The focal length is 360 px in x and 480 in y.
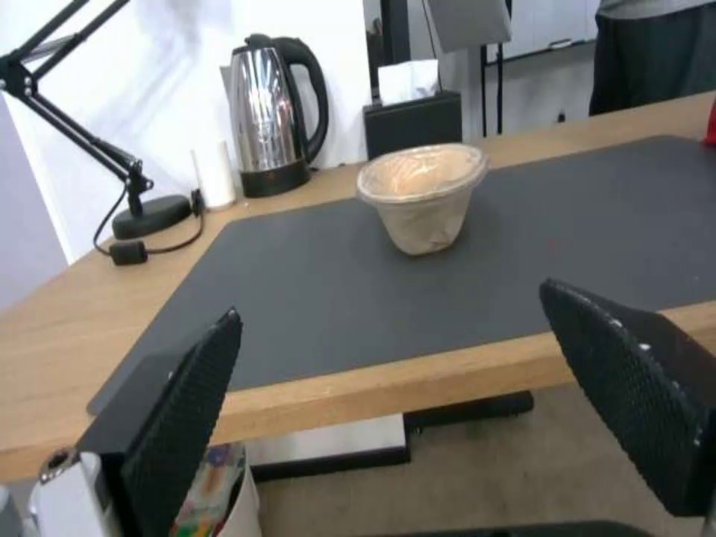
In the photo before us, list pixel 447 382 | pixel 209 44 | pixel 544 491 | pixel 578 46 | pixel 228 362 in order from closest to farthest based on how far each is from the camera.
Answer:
pixel 228 362 → pixel 447 382 → pixel 209 44 → pixel 544 491 → pixel 578 46

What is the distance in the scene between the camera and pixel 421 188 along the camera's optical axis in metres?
0.492

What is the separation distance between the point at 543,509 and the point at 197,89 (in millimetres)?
1343

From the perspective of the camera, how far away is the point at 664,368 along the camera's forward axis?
0.245 ft

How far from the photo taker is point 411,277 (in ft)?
1.218

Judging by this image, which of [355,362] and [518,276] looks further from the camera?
[518,276]

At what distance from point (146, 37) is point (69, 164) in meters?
0.333

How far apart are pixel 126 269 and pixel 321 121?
442mm

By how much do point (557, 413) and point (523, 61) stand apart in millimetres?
2115

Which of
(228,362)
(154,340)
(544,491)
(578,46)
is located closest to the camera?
(228,362)

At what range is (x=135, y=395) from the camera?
0.085m

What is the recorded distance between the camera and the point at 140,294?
1.536ft

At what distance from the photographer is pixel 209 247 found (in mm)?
565

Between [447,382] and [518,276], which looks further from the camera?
[518,276]

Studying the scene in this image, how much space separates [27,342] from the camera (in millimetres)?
414

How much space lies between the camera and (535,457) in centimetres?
128.3

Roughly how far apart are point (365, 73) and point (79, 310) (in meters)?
0.648

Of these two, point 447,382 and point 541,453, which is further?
point 541,453

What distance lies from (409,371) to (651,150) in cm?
56.5

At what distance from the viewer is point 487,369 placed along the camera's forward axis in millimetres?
248

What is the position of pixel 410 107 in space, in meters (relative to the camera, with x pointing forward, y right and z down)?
(0.740, 0.107, -0.253)

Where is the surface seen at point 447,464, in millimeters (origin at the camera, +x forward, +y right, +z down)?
(1317, 324, 526)

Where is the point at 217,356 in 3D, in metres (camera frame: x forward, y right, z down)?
(0.107, -0.042, 0.019)
